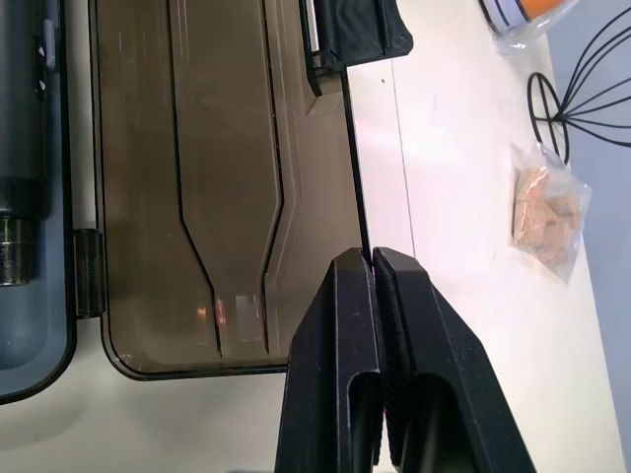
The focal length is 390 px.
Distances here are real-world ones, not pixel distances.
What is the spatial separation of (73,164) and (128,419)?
8.7cm

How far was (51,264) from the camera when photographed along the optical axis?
118mm

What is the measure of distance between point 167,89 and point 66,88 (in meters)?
0.034

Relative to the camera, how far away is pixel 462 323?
6.9cm

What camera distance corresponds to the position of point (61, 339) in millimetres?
116

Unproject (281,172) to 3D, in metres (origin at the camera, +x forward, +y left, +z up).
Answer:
(0.123, 0.009, 0.020)

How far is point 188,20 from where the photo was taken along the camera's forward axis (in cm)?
13.0

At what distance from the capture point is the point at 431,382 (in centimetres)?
5.9

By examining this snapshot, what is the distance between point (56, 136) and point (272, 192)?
71mm

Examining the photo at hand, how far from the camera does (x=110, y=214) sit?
0.417 ft

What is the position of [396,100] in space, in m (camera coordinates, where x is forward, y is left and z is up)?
(0.289, -0.064, 0.102)

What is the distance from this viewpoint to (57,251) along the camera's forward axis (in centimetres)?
11.9

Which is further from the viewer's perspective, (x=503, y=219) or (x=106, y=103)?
(x=503, y=219)

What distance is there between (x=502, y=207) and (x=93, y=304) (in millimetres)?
357

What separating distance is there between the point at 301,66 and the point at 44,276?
0.101m

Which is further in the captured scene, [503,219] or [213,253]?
[503,219]

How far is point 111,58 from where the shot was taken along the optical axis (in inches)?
5.13

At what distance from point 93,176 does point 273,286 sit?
0.071 meters

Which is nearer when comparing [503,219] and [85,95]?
[85,95]

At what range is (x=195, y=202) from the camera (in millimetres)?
128

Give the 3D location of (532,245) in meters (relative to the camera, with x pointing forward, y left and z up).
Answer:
(0.390, -0.224, -0.010)
